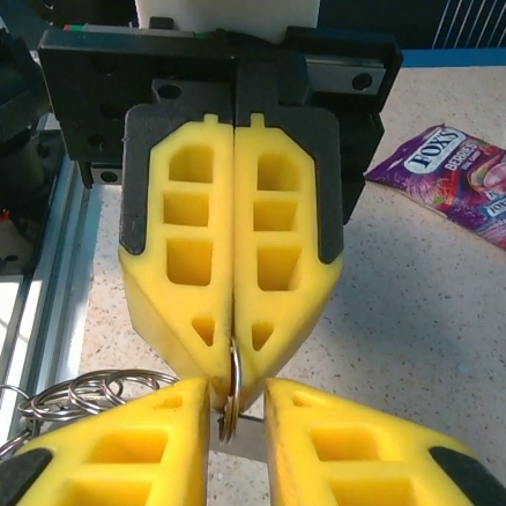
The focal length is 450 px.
How far ahead along the tool axis is the candy bag @ <499, 194> from the TCP?
A: 110.4 centimeters
B: 32.5 centimeters
C: 48.9 centimeters
D: 73.4 centimeters
Answer: B
Relative to the gripper, how far over to the left or right is the candy bag @ <499, 194>?
A: left by 24.8 centimeters
B: right by 24.8 centimeters
Answer: B
